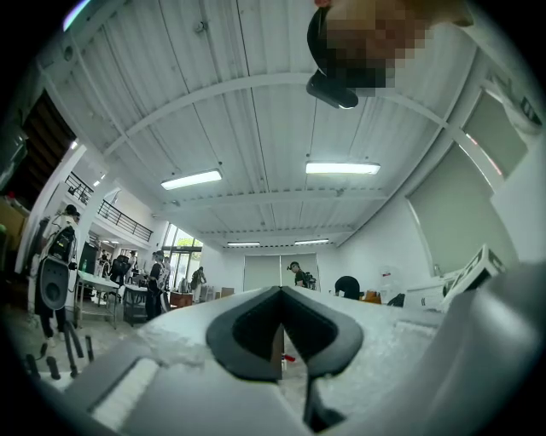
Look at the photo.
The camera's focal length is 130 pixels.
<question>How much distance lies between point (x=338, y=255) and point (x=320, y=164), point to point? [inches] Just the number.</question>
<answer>177</answer>
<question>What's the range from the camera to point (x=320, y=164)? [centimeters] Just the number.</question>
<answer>154</answer>
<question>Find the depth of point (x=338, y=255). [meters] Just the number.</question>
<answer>4.96</answer>
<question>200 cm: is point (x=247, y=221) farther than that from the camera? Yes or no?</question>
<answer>Yes.</answer>
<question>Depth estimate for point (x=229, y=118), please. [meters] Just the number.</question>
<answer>1.24</answer>
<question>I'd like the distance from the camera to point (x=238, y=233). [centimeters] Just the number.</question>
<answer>415</answer>
